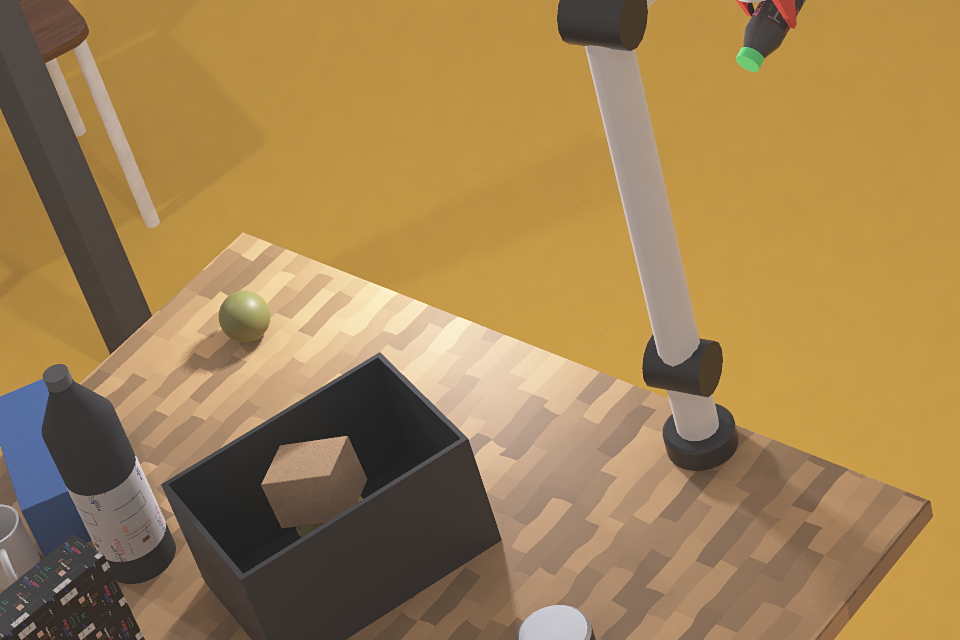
The estimated depth of the box @ (313, 481) from the camera is 10 feet.
From the lens, the bottle @ (763, 34) is about 10 feet away.
The spot at (139, 637) is at a depth of 9 feet.
Along the camera's viewing axis, the mug @ (14, 547) is 10 feet out.
The photo places the spot at (291, 447) at a depth of 10 feet.
The distance between the camera and the spot at (0, 381) comes out to 15 feet.
The range offset of the spot at (518, 18) beyond the spot at (53, 547) is 6 feet.
